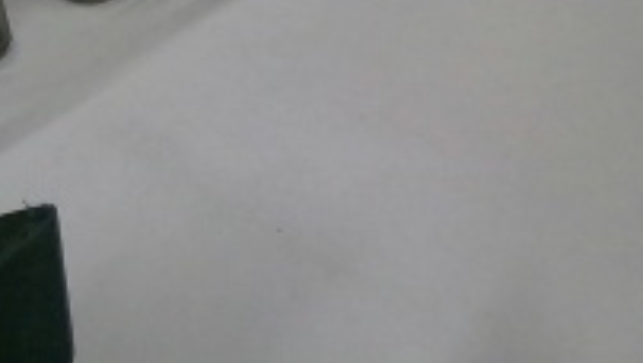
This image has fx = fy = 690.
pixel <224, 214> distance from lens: 18.1 cm
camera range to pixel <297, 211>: 18.4 cm
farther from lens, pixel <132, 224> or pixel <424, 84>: pixel <424, 84>
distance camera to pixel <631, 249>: 19.1 cm
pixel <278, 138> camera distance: 20.3 cm
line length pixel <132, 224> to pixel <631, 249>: 13.5 cm
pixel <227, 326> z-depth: 15.8 cm
